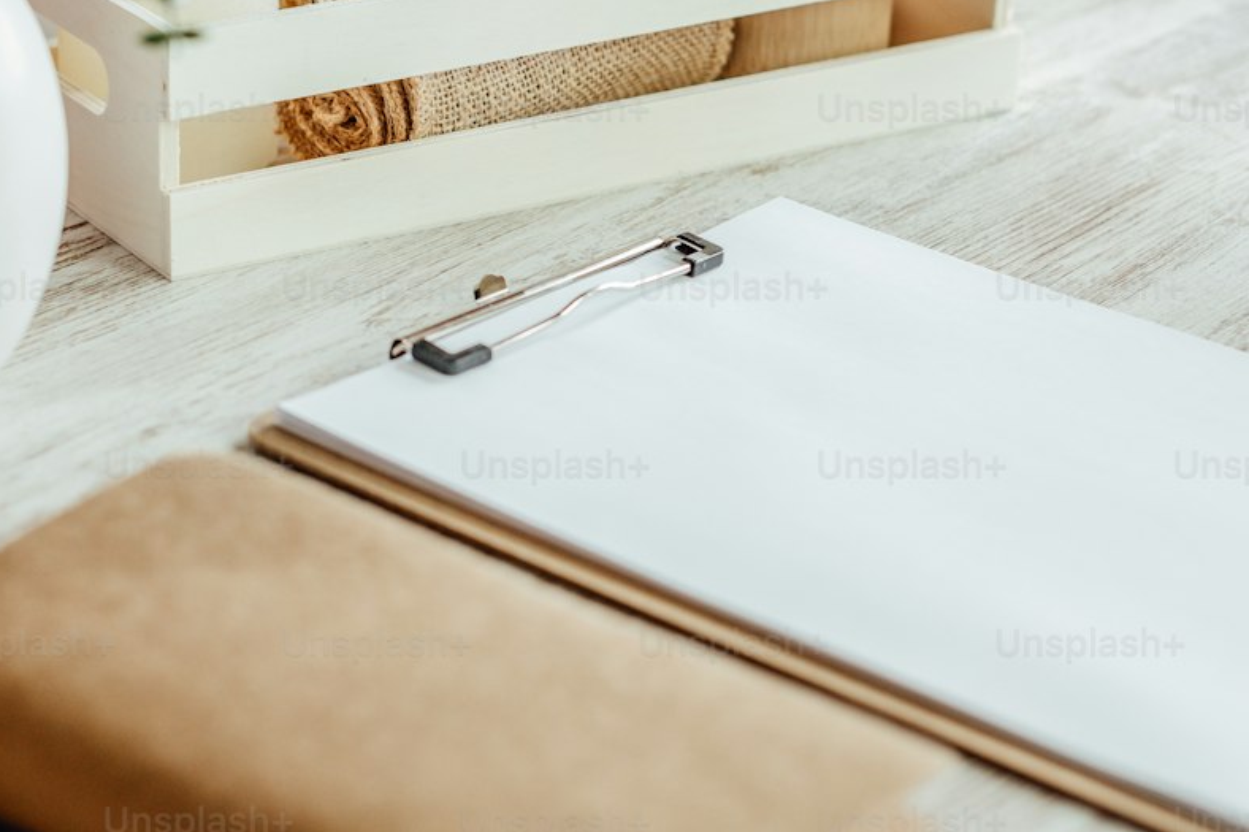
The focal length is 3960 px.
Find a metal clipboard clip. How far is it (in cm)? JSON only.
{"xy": [506, 297], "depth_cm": 107.4}
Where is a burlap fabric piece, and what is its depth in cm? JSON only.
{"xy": [531, 68], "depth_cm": 118.4}
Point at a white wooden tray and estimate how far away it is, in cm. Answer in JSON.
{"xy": [536, 18], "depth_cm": 115.5}
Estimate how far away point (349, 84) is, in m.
1.13
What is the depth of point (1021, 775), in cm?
90.4
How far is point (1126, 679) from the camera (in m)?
0.92
